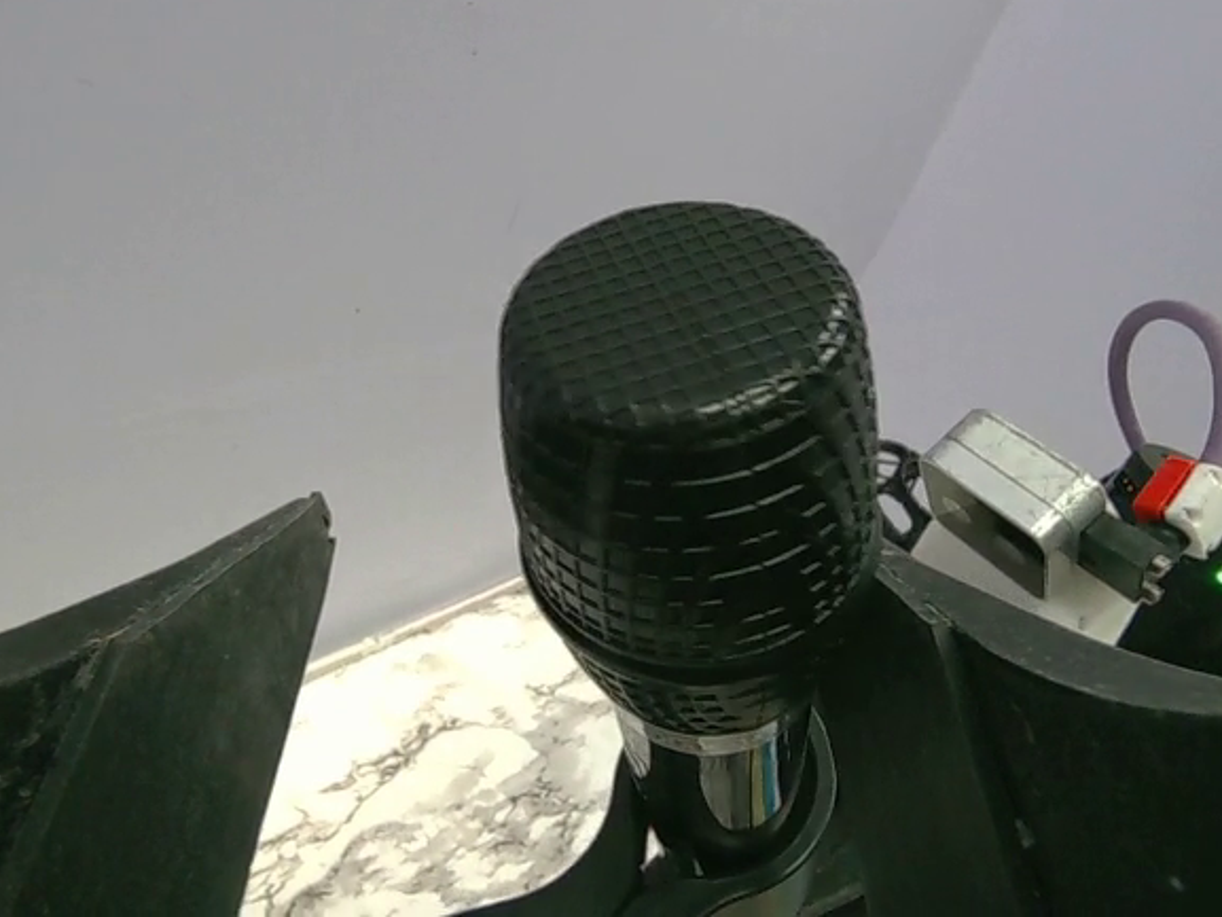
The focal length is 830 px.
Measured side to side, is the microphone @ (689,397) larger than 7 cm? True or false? false
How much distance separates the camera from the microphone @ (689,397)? It's about 0.079 m away.
